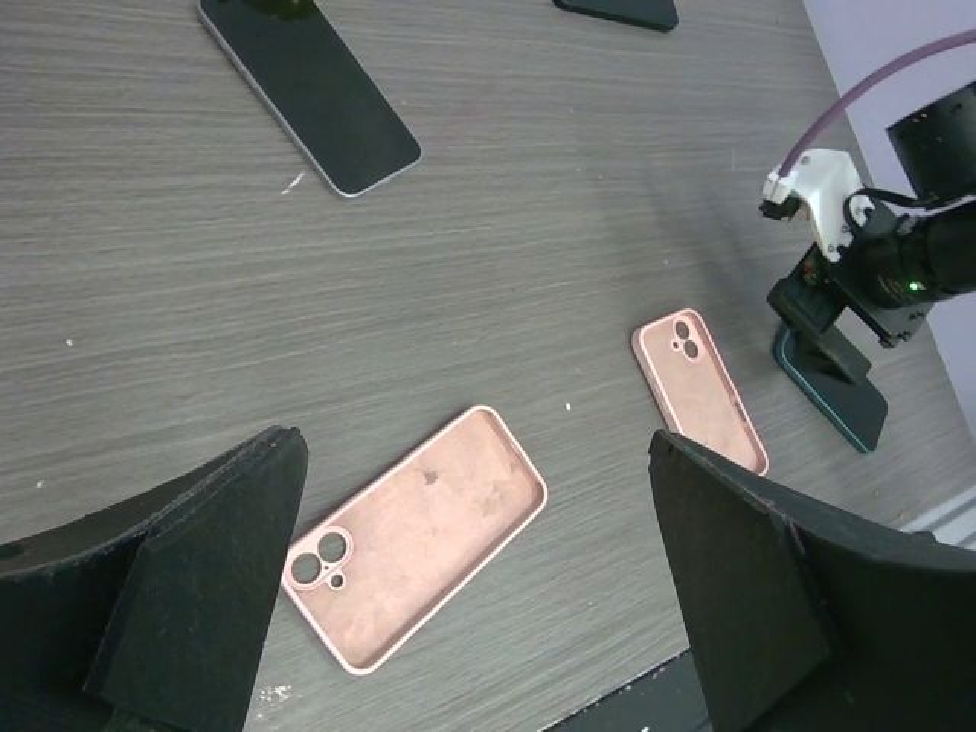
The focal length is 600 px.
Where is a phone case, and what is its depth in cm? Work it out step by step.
Pixel: (415, 534)
Edges: (311, 624), (526, 456)
Apparent size = sqrt((526 - 311)^2 + (624 - 456)^2) = 273 px
True size ≈ 16.4 cm
Depth = focal length * true size / apparent size = 600 * 16.4 / 273 = 36.0 cm
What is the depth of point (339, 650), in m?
0.325
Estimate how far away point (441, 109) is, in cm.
45.1
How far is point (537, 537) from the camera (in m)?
0.397
